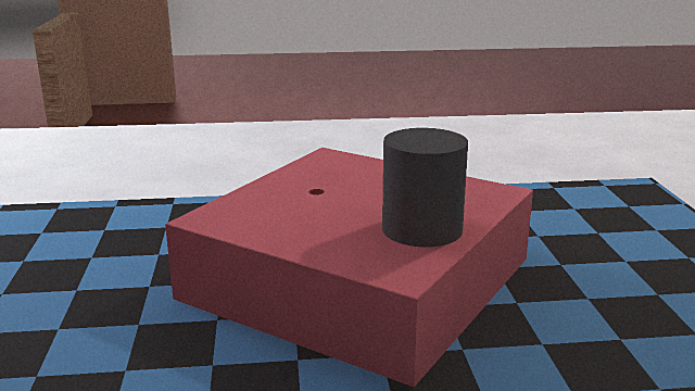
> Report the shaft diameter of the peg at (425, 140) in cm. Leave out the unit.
4.8
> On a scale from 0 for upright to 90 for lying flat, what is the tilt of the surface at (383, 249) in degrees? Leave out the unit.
90
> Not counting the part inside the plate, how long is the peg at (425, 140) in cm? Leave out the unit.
5.6
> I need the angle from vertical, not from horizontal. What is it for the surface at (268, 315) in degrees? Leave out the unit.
0
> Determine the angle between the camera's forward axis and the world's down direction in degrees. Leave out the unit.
68
